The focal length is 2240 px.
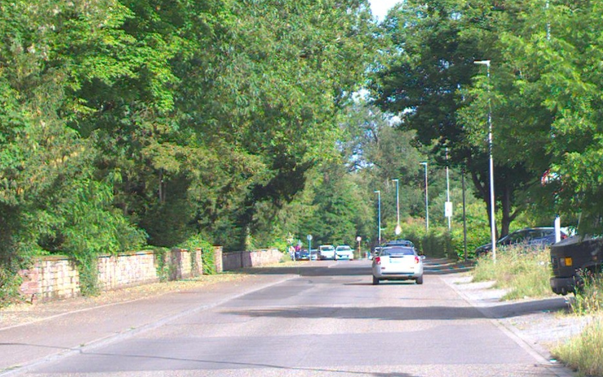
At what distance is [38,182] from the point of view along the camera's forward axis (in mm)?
43650

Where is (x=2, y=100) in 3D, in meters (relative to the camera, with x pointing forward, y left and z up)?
(39.29, 5.20, 1.52)

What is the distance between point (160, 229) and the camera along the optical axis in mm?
79177

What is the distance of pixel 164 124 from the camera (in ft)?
220

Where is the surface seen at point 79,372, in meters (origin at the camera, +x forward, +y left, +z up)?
(26.82, 2.65, -2.18)

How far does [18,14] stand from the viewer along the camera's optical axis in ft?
138

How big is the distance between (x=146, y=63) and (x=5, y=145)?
15.6 metres

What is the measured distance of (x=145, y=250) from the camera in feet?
252

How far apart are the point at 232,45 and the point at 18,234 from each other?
555 inches

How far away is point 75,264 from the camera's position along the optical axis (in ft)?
199

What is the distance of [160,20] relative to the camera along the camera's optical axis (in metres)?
55.7

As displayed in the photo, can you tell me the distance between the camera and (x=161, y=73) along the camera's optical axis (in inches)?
2239

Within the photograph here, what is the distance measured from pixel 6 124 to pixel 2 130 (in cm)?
222

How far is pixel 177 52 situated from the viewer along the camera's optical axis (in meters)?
56.3

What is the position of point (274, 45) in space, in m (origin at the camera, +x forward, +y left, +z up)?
(66.58, 0.80, 4.20)
